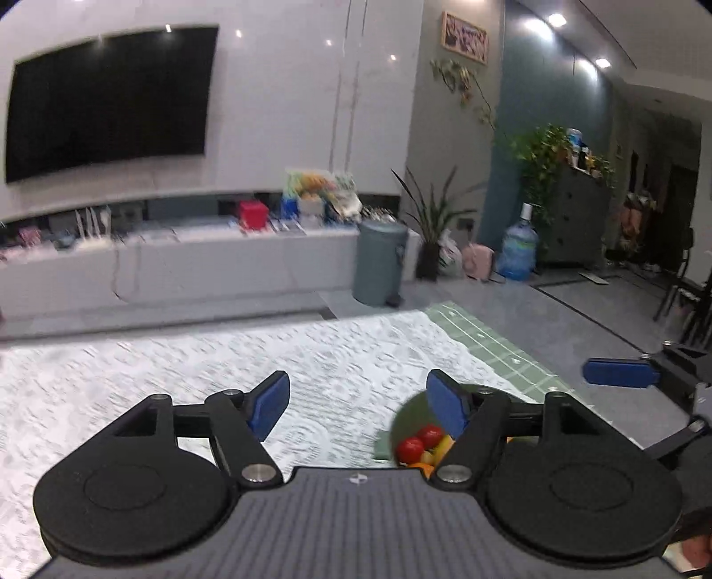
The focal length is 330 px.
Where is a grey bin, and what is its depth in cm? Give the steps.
Pixel: (382, 242)
Opposite edges: (374, 306), (384, 223)
Size in pixels = √((384 - 374)² + (306 - 223)²) = 84 px
Actual size ≈ 42.0 cm
Depth = focal length × actual size / size in pixels = 330 × 42.0 / 84 = 165.0 cm
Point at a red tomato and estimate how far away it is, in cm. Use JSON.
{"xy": [409, 451], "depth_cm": 31.6}
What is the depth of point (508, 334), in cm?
155.2
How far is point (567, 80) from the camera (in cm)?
218.6
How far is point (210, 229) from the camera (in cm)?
155.3
